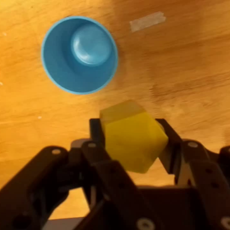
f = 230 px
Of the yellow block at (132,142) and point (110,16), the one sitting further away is point (110,16).
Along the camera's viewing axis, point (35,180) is 92 millimetres out.
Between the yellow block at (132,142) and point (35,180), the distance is 68 millimetres.
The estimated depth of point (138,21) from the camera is 301 millimetres.
